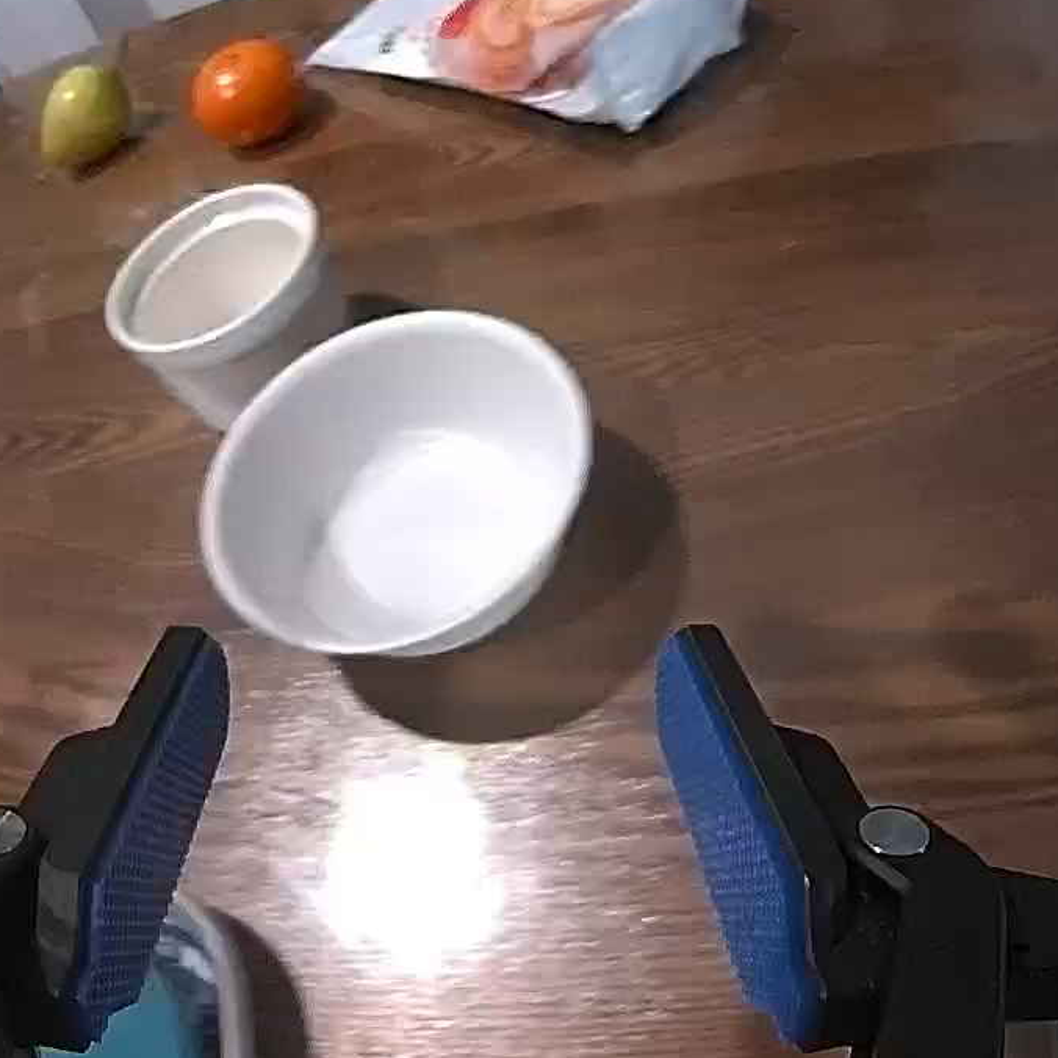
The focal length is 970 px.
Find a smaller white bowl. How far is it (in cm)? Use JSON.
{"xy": [388, 501], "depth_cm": 32.0}
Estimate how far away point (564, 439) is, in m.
0.271
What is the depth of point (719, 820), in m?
0.094
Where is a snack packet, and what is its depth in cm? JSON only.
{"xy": [572, 21], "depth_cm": 38.2}
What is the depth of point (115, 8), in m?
1.447
